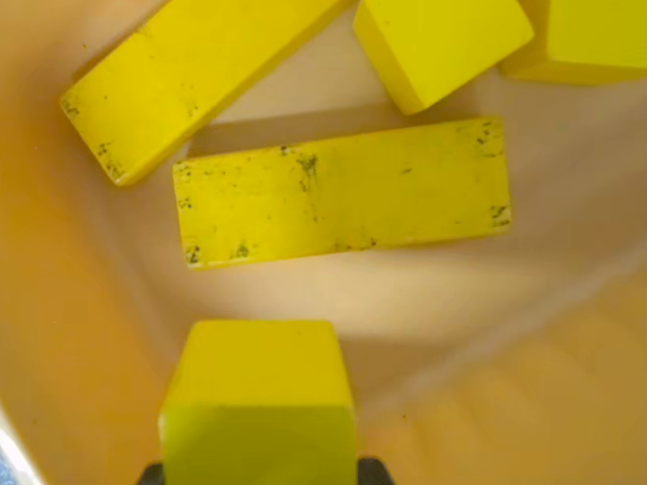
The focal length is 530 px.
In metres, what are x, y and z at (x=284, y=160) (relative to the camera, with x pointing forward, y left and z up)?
(0.144, 0.011, 0.021)

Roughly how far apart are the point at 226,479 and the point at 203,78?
3.77 inches

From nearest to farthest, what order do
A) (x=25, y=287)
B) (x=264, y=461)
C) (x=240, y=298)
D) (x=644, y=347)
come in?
(x=264, y=461), (x=25, y=287), (x=644, y=347), (x=240, y=298)

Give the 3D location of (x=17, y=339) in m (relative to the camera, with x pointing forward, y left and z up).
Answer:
(0.113, 0.067, -0.020)

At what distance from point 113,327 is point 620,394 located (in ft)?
0.417

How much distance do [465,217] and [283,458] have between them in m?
0.086

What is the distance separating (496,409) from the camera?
0.152m

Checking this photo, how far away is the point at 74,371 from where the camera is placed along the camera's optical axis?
12.5 cm

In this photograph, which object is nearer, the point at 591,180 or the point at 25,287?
the point at 25,287

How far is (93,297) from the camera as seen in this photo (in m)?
0.143

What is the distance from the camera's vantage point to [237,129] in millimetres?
157

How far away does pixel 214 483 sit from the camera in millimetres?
84

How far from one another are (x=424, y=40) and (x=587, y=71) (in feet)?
0.143

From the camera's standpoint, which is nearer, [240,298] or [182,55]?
[182,55]

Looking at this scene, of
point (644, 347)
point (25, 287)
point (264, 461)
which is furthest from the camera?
point (644, 347)

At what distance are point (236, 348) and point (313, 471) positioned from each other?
0.024m

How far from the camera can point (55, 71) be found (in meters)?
0.141

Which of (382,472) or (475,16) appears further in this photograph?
(475,16)

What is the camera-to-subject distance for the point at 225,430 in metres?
0.082

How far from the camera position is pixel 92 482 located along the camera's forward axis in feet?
0.379

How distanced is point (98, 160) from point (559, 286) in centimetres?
13.7

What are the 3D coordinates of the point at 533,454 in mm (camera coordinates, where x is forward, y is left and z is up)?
(134, -47, -44)

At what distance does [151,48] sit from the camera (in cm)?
13.8
